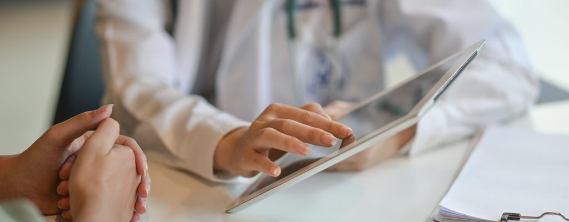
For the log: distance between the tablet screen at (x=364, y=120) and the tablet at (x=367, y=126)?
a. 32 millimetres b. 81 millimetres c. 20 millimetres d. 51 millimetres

a. 32 millimetres

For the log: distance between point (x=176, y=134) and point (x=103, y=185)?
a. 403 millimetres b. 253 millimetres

b. 253 millimetres

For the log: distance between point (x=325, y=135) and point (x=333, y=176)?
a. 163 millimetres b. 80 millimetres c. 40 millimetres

a. 163 millimetres

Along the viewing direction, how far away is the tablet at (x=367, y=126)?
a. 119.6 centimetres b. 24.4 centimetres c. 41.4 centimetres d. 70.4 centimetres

d. 70.4 centimetres

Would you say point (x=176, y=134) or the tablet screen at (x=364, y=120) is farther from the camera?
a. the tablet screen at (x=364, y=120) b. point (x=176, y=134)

b. point (x=176, y=134)

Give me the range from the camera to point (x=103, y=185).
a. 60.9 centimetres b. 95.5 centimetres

a. 60.9 centimetres

